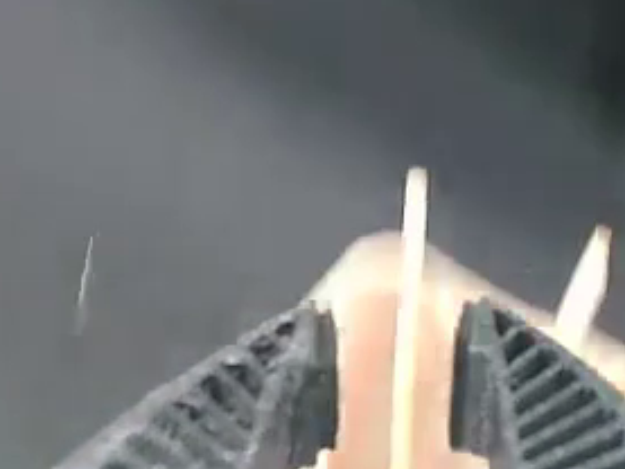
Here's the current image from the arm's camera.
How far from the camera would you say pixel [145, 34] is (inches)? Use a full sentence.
The distance between the lens and pixel [145, 34] is 20.7 inches.
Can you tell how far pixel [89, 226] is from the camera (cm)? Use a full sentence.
Pixel [89, 226] lies at roughly 45.7 centimeters from the camera.
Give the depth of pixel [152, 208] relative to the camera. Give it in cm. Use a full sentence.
The range from the camera to pixel [152, 208] is 46.3 centimeters.
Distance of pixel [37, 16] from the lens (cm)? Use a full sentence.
Pixel [37, 16] appears at a camera distance of 53.1 centimeters.
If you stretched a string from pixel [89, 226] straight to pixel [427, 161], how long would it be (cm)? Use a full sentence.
The distance separating pixel [89, 226] and pixel [427, 161] is roughly 15.6 centimeters.
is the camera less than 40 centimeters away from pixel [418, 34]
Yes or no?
No
